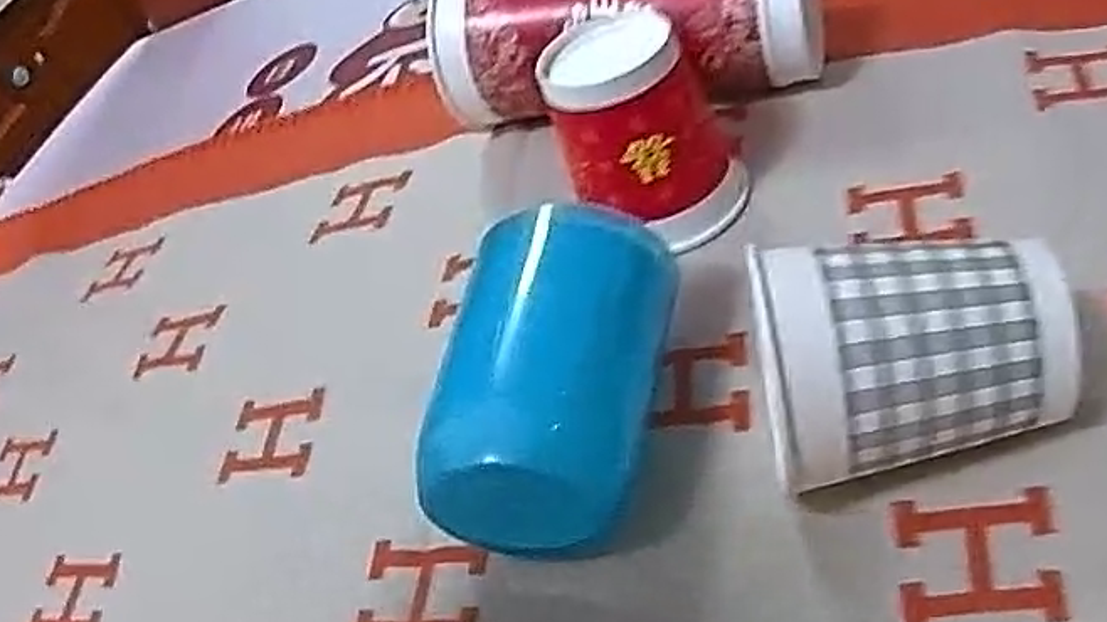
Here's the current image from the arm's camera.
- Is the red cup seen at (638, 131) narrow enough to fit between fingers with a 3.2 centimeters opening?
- nope
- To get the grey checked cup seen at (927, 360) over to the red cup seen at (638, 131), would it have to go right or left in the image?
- left
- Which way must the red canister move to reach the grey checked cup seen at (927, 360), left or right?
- right
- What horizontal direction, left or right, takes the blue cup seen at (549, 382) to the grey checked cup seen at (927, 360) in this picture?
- right
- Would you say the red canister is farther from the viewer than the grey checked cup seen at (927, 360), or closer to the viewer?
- farther
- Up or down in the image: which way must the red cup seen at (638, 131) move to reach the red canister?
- up
